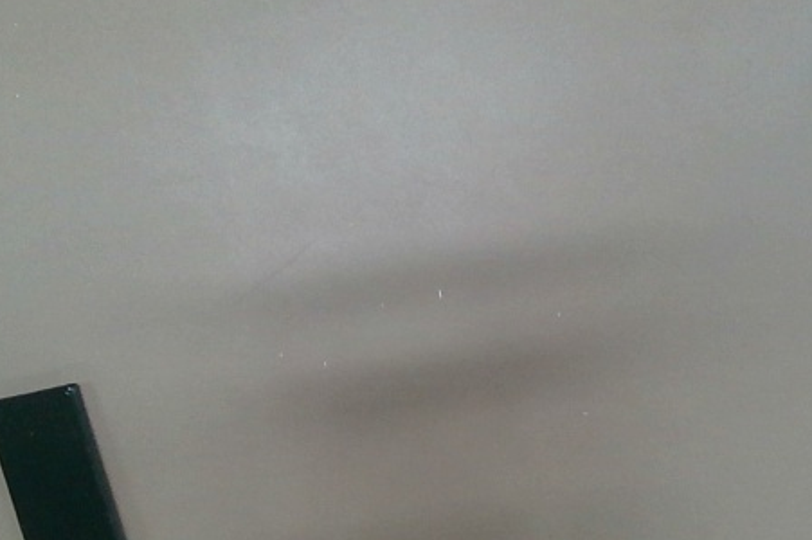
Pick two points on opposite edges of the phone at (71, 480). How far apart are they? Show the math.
Actual size ≈ 7.9 cm
Edges: (11, 500), (105, 470)
Size in pixels = sqrt((105 - 11)^2 + (500 - 470)^2) = 99 px
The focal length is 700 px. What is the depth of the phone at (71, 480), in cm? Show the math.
Depth = focal length * actual size / size in pixels = 700 * 7.9 / 99 = 55.9 cm
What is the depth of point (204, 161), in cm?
49.8
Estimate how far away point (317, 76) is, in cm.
48.9
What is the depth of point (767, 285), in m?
0.518
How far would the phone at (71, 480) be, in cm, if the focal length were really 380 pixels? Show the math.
Depth = focal length * actual size / size in pixels = 380 * 7.9 / 99 = 30.3 cm
